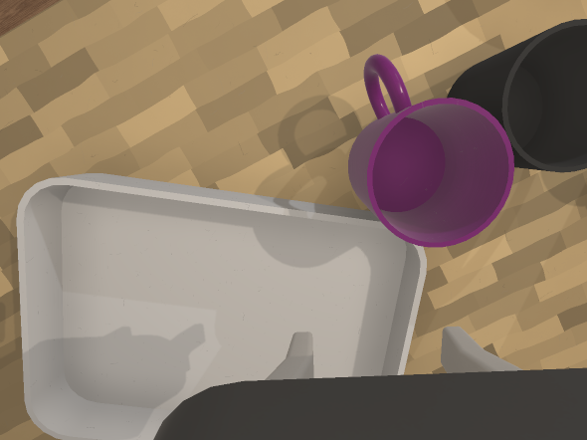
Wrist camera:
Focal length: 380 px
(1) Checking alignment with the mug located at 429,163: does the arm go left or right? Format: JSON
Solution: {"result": "right"}
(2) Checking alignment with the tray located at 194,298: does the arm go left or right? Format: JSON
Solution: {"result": "left"}
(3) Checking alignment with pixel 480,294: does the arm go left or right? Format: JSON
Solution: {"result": "right"}
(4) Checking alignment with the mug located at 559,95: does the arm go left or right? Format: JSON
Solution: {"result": "right"}
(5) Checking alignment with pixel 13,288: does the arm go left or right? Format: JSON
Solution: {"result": "left"}
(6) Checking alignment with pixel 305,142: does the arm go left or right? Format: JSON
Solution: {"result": "left"}
